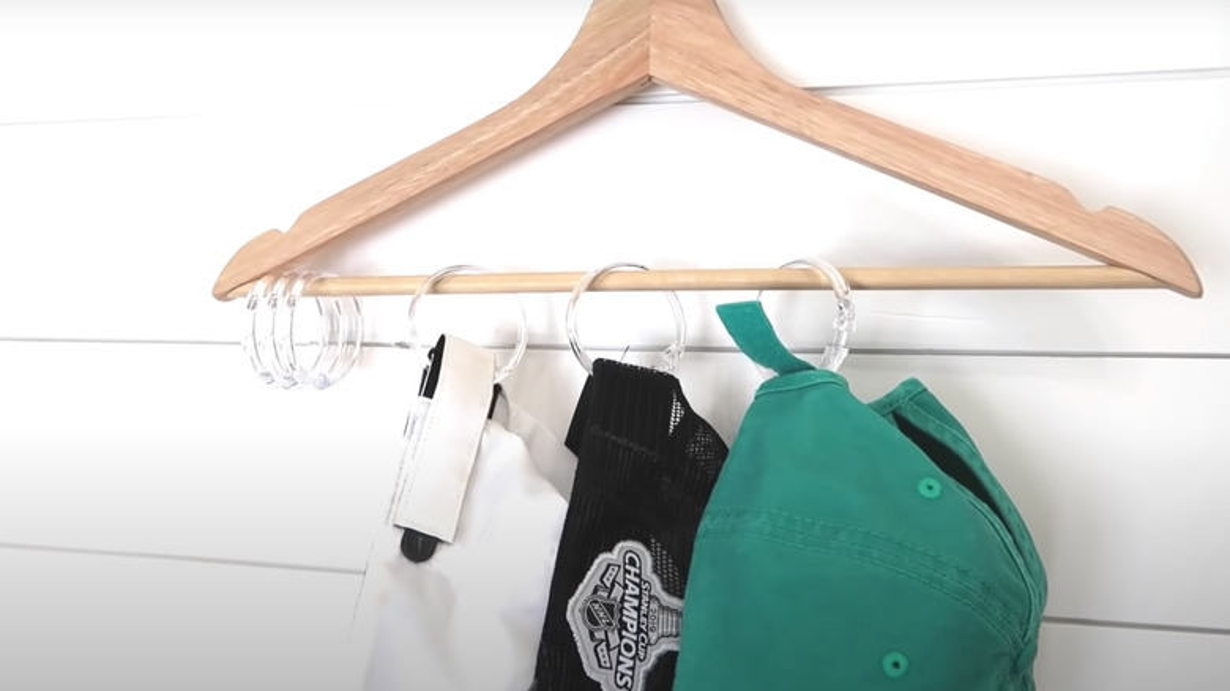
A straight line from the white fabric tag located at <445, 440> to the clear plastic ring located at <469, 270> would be 10.4 centimeters long.
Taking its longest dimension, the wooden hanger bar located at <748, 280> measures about 38.2 centimeters.
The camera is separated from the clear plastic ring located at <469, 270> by 56.2 centimeters.
